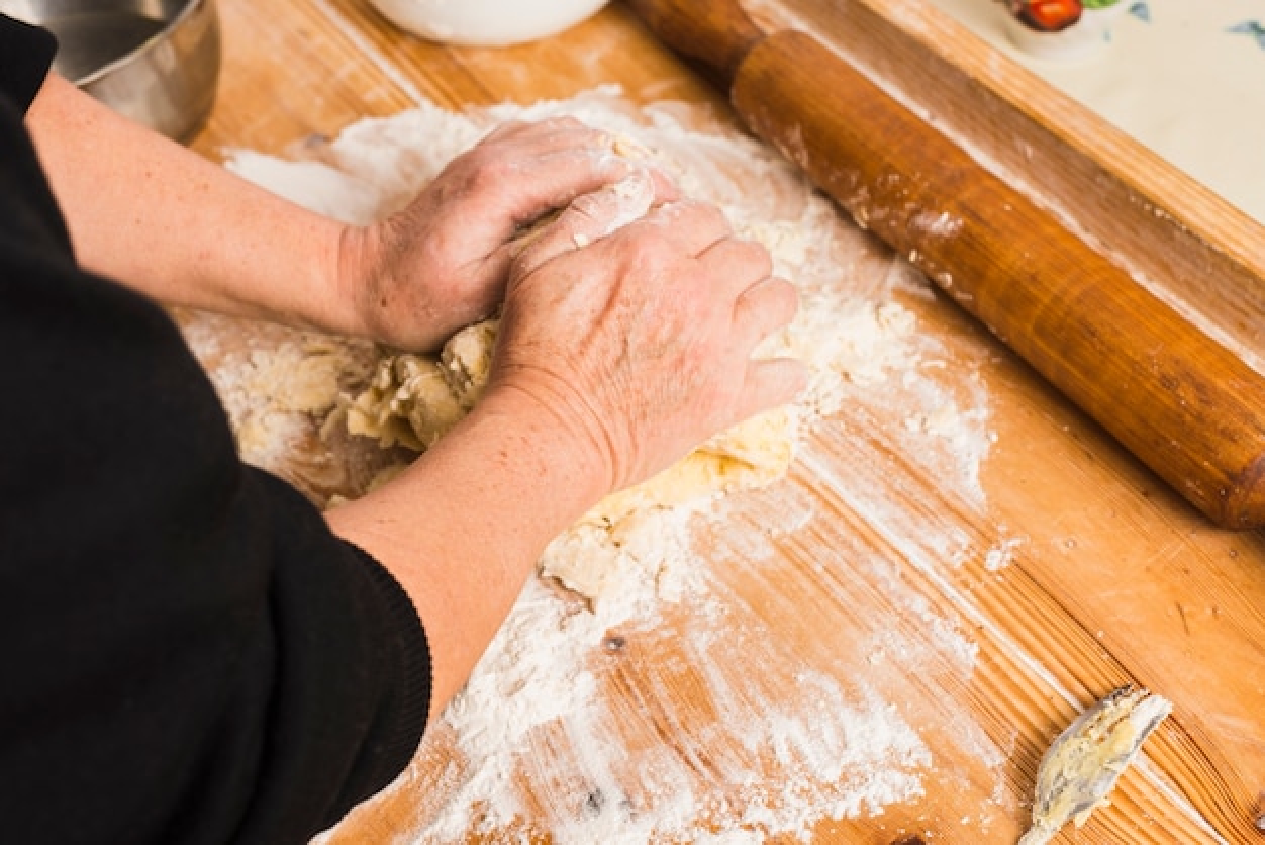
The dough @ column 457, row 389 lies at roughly 89 cm from the camera.
